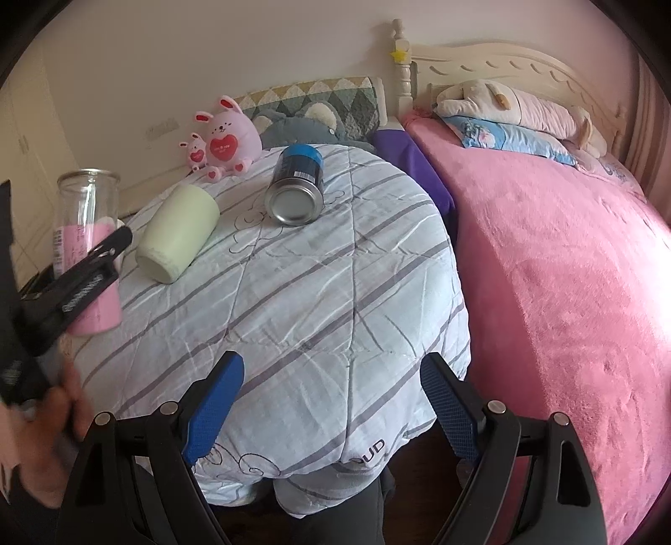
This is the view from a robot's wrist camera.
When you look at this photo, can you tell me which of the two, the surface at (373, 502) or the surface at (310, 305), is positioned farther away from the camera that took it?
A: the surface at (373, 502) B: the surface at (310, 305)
A: the surface at (373, 502)
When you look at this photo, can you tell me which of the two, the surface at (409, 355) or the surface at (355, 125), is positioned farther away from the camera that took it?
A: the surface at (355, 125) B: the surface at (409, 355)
A: the surface at (355, 125)
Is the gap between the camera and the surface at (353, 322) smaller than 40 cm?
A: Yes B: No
A: Yes
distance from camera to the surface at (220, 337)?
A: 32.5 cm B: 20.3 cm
B: 20.3 cm
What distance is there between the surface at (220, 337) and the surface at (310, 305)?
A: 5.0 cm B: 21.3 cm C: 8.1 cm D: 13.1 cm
C: 8.1 cm
